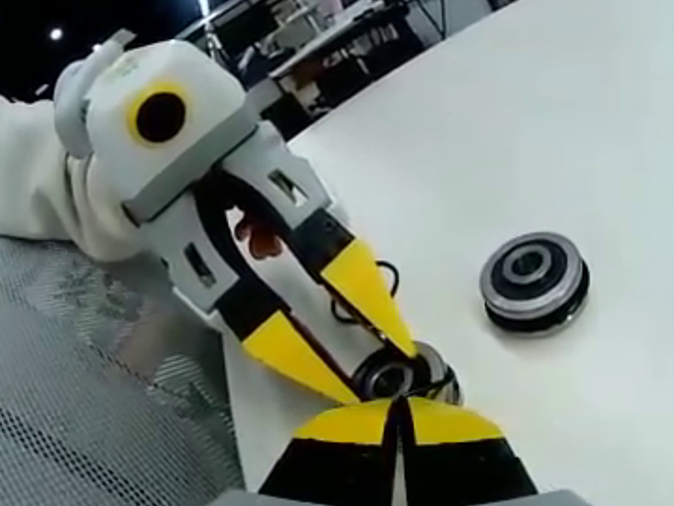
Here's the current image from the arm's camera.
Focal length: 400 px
Operator: Please report the distance between the lens and point (603, 366).
1) 33 cm
2) 6 cm
3) 11 cm
4) 19 cm
Robot: 3
Operator: Please report the distance between the lens and point (646, 30).
1) 50 cm
2) 25 cm
Robot: 2
Operator: Please report the distance between the lens and point (437, 282).
1) 37 cm
2) 27 cm
3) 19 cm
4) 53 cm
Robot: 3
Operator: Please report the distance between the lens and point (317, 295).
1) 24 cm
2) 4 cm
3) 13 cm
4) 7 cm
Robot: 1
Operator: Please report the distance between the lens and point (588, 441).
1) 15 cm
2) 9 cm
Robot: 2
